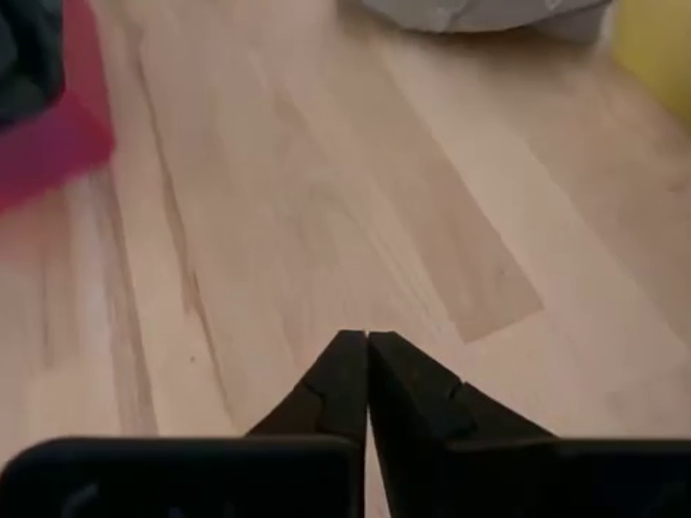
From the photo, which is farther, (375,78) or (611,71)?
(375,78)

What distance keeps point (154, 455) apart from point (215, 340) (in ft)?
0.889

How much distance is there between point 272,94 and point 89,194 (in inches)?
6.72

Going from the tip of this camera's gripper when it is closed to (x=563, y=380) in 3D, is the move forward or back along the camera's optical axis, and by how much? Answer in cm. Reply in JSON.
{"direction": "forward", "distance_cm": 13.4}

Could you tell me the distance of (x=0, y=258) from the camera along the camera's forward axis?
1.191ft

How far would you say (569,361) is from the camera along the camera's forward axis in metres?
0.246

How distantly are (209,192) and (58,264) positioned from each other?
0.434ft

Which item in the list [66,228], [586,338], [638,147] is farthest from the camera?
[66,228]

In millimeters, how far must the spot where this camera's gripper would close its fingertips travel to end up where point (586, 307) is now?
192

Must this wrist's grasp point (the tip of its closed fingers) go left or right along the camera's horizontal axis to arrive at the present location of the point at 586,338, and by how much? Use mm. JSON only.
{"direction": "right", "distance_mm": 121}

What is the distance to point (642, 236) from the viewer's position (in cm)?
26.5

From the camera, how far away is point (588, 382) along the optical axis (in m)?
0.241

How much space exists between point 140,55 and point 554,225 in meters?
0.394

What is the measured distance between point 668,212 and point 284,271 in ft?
0.737

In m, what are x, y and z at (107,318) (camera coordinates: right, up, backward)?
(-0.167, -0.042, -0.317)

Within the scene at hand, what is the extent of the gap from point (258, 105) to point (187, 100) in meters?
0.070

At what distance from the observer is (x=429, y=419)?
0.064 meters

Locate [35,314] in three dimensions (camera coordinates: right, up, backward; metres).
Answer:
(-0.231, -0.041, -0.332)

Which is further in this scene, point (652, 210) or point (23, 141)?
point (23, 141)

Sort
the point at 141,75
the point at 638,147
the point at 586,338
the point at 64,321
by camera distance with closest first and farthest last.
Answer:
the point at 586,338, the point at 638,147, the point at 64,321, the point at 141,75

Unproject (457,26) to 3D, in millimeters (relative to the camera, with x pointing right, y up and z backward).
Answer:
(77, 162, -329)

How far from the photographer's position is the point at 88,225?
0.357 m

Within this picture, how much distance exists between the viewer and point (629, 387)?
0.774 feet

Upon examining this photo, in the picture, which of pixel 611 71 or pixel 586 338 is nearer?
pixel 586 338

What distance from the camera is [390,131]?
1.088 feet

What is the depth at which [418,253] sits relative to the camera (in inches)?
11.38

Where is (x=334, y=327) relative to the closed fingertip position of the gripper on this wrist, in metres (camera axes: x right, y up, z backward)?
(-0.011, -0.022, -0.171)
